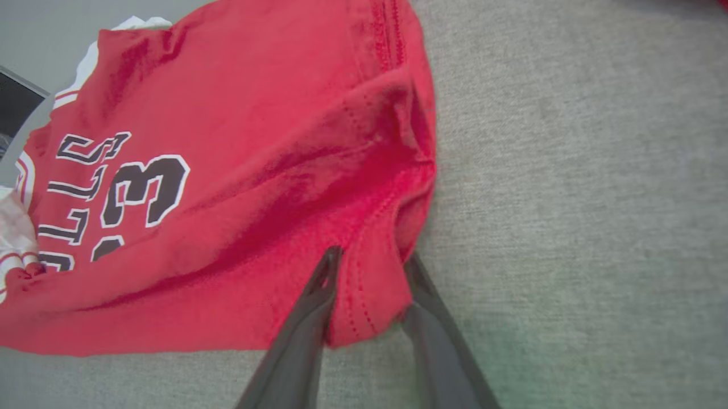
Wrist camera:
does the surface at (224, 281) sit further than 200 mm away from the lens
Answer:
Nope.
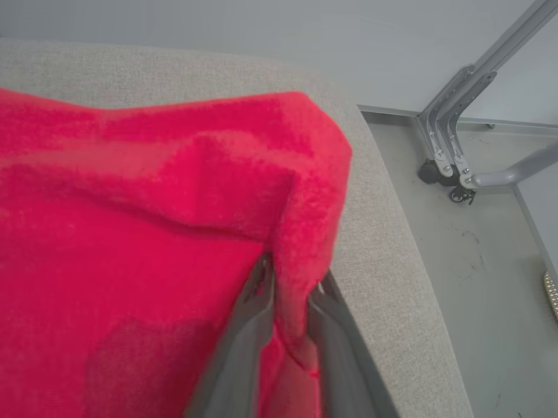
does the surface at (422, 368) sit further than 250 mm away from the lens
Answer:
Nope.
